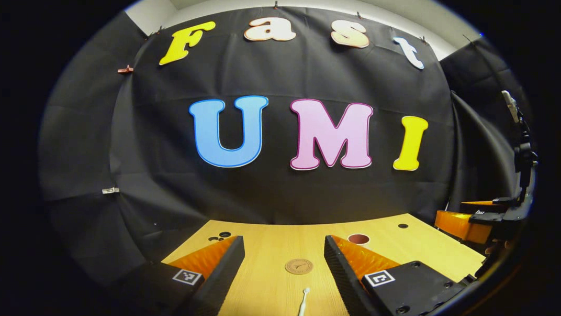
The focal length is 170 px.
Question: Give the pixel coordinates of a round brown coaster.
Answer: (x=299, y=266)

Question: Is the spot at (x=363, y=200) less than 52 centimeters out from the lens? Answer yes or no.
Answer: No

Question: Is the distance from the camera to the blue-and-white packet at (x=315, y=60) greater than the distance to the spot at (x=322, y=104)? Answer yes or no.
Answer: No blue-and-white packet in this image

